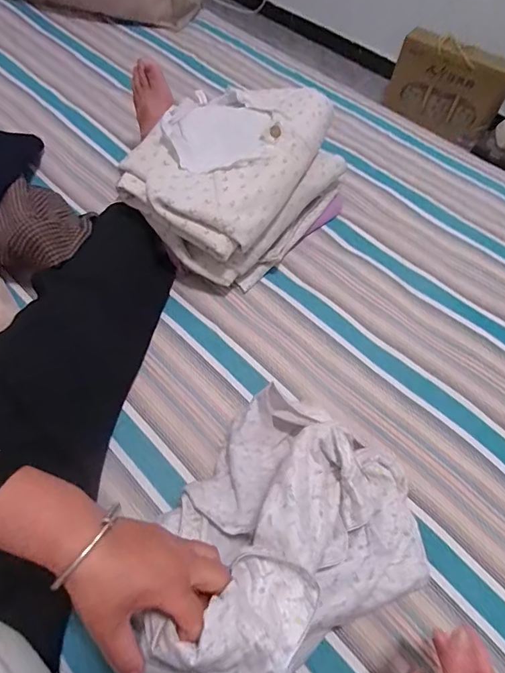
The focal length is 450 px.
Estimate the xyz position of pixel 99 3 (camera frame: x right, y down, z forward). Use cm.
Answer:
(-42.7, -93.2, 119.9)

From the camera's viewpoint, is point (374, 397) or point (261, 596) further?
point (374, 397)

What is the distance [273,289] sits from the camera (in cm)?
71.5

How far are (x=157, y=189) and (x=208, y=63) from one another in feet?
2.35

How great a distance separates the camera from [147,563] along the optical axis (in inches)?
13.25

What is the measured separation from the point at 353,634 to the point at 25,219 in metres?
0.65

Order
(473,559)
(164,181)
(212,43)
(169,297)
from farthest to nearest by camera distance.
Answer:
(212,43), (169,297), (164,181), (473,559)

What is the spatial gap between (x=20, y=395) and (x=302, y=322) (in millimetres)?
394

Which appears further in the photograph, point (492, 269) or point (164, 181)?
point (492, 269)

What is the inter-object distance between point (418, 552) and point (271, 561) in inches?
6.77

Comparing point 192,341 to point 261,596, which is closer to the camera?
point 261,596

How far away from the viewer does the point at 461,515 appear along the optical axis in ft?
1.78

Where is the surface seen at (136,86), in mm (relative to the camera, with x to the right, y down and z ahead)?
(-202, -437, 755)

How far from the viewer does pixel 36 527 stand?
320 millimetres

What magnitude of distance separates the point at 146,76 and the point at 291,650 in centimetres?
81.0

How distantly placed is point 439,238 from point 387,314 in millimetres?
228

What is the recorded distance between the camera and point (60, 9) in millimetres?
1256

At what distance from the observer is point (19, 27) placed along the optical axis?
121.1 centimetres

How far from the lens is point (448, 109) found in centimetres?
209.6

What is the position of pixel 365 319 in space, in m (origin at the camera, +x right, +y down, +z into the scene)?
(0.177, -0.028, 0.697)

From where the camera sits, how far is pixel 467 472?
57.0cm

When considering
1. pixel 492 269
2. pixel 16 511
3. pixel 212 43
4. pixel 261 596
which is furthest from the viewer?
pixel 212 43

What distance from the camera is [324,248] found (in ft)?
2.50
